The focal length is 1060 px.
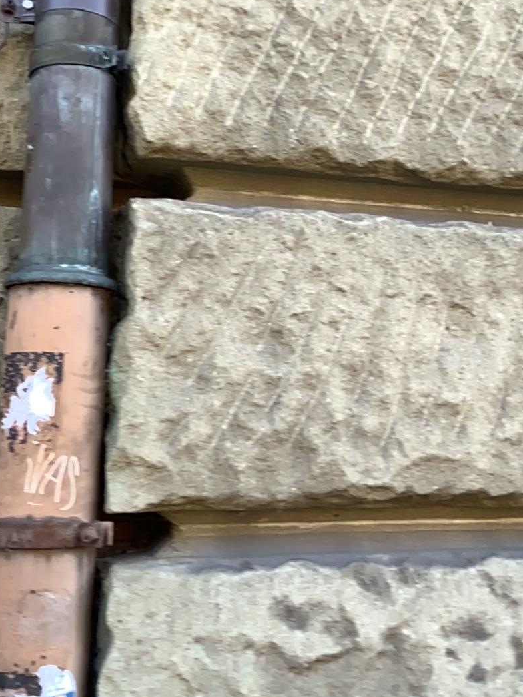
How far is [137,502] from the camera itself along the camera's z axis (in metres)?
1.49

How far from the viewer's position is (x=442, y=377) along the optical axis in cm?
160

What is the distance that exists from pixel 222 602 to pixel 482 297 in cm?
60

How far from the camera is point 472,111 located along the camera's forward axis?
1.68 metres

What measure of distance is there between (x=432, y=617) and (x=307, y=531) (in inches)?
8.5

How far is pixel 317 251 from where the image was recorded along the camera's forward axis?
1.56 m

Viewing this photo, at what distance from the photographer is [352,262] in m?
1.57

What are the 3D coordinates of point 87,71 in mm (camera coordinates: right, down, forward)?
(-259, -408, 1548)

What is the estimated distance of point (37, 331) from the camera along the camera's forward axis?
1461 mm

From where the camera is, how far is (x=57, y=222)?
153cm

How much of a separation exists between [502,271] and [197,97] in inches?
21.5

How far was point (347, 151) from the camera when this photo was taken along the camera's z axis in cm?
162

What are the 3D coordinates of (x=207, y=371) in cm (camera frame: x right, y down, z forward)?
(-8, 3, 150)

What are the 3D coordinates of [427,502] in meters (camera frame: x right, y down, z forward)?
(0.25, 0.23, 1.64)

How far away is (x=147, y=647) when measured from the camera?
4.73ft
